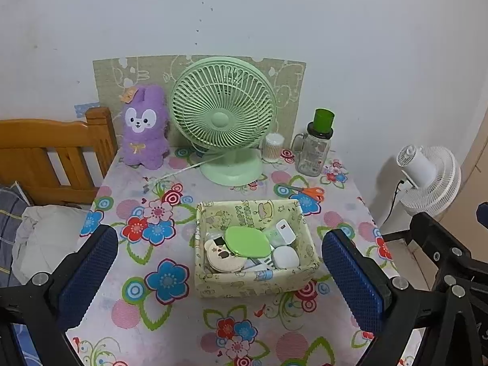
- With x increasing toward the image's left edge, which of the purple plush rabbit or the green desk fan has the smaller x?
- The green desk fan.
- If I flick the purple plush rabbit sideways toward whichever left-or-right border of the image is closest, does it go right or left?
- Left.
